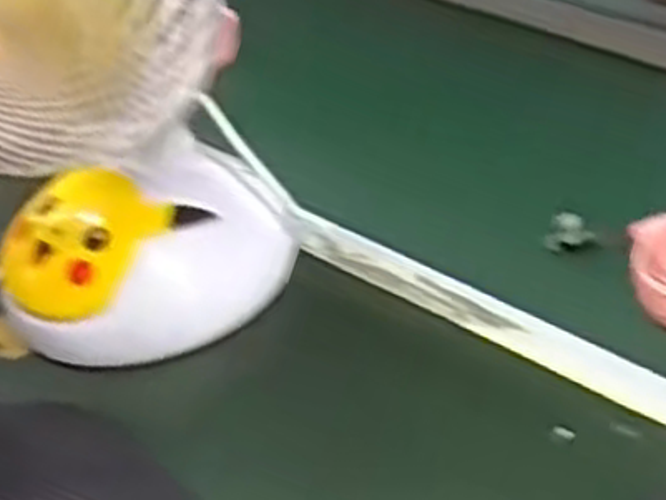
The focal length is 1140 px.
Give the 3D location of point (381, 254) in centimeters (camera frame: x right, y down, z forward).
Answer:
(3.2, 0.3, 73.5)

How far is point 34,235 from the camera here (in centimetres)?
67.0

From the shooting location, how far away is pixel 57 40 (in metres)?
0.519

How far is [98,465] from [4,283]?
0.655 feet

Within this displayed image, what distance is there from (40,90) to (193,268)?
0.153 meters

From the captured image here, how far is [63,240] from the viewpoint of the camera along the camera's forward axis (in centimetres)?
67.0

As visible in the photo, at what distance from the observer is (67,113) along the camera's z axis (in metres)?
0.549

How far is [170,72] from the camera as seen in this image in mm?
545

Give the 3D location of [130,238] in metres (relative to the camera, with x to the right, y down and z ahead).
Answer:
(-0.111, -0.006, 0.647)

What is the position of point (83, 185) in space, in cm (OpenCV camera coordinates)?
(-14.5, -3.7, 69.1)

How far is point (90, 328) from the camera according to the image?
643 millimetres

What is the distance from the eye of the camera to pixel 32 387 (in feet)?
2.099

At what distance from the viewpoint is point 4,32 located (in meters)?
0.521

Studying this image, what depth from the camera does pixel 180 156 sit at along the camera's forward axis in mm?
682
